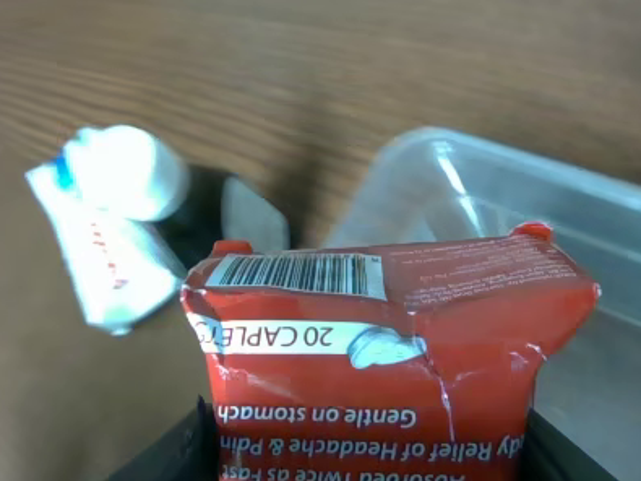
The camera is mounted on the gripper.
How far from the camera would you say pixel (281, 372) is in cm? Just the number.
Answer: 7.9
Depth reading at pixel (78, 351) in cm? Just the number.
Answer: 31.3
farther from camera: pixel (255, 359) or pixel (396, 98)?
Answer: pixel (396, 98)
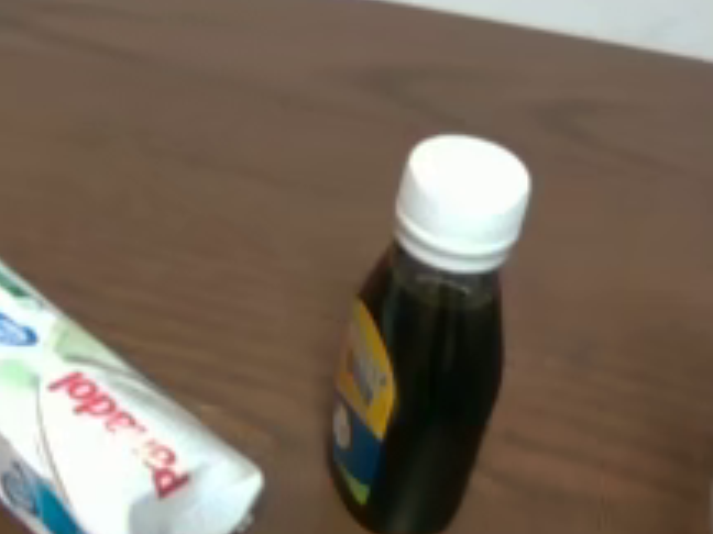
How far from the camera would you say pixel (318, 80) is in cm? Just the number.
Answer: 51.3
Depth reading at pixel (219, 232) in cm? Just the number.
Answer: 40.6
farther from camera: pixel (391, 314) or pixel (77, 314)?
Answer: pixel (77, 314)
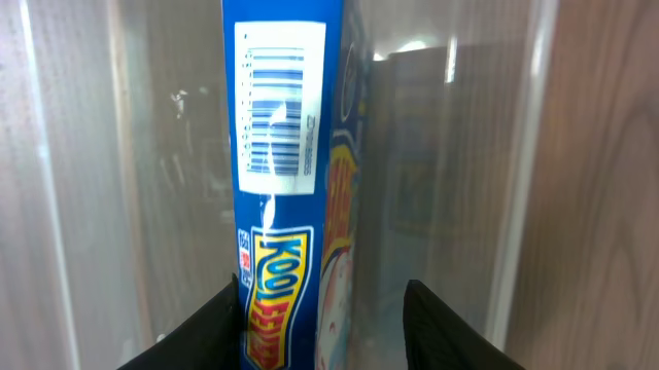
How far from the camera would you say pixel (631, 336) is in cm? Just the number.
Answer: 30.7
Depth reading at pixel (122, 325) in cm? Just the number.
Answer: 16.3
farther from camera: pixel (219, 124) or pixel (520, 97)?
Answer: pixel (520, 97)
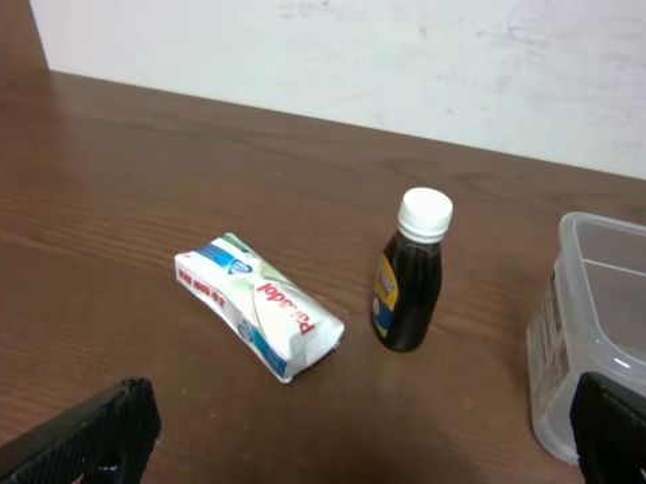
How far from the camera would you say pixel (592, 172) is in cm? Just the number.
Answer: 54.8
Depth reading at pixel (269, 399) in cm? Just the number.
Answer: 26.5
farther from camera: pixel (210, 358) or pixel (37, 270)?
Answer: pixel (37, 270)
